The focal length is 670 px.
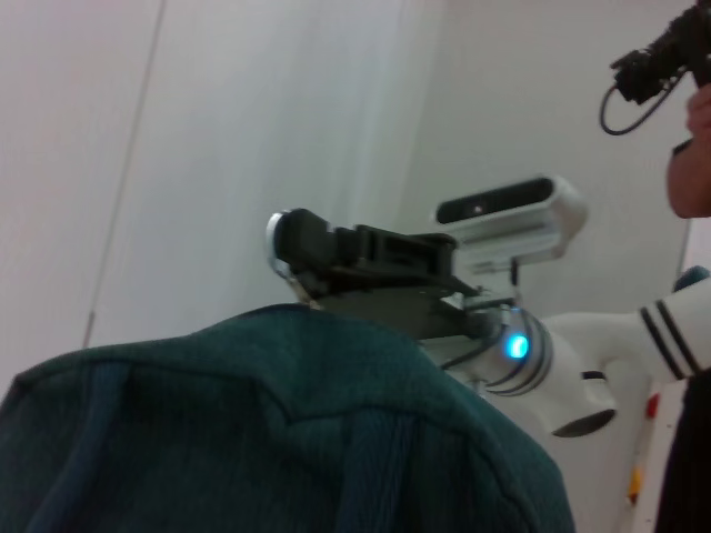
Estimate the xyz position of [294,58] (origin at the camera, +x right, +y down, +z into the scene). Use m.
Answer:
(-0.069, -0.271, 0.869)

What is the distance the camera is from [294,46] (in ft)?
2.823

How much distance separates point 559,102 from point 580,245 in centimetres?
30.7

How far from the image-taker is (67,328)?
589 mm

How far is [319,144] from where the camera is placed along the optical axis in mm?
1010

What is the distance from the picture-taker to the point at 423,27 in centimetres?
137.3

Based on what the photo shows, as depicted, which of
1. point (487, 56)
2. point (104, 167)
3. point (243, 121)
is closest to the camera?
point (104, 167)

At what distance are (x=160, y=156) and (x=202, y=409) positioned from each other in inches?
19.11

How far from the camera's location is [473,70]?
1.475 metres

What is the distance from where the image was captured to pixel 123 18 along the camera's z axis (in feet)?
1.848

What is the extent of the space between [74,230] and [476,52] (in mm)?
1124

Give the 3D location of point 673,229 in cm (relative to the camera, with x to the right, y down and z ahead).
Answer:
(66.9, -8.4, 140.7)

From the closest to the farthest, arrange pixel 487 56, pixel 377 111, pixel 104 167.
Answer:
pixel 104 167 < pixel 377 111 < pixel 487 56

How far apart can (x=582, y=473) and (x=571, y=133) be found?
2.361ft

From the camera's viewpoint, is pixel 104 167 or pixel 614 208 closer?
pixel 104 167

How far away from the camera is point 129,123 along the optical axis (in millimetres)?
600

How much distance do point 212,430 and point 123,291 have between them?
473mm

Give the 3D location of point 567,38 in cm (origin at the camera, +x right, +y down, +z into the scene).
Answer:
(45.9, -48.7, 143.5)

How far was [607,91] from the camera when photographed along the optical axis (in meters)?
1.419

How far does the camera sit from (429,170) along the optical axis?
4.918ft

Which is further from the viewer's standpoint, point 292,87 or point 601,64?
point 601,64

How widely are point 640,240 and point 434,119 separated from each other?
0.503m

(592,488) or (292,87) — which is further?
(592,488)
